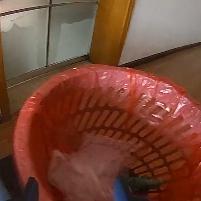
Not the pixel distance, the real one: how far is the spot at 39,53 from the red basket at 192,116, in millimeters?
1318 millimeters.
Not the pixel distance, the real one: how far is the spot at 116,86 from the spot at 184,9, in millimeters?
2204 millimeters.
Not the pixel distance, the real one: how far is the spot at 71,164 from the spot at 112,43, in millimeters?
1356 millimeters.
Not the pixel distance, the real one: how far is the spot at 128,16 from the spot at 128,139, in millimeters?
1228 millimeters.
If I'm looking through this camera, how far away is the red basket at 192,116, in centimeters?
29.9 centimeters.
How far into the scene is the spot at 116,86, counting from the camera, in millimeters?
331 millimeters.
